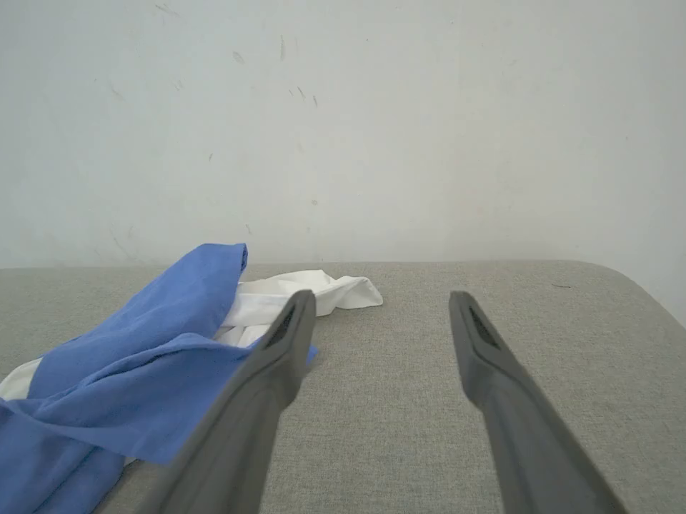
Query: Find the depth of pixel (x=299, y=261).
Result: 0.660 metres
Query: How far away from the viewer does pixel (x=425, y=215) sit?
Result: 0.572 metres
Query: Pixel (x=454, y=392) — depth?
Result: 0.274 metres
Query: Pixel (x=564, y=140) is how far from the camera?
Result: 0.476 metres
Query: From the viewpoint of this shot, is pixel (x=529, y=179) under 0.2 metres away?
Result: no
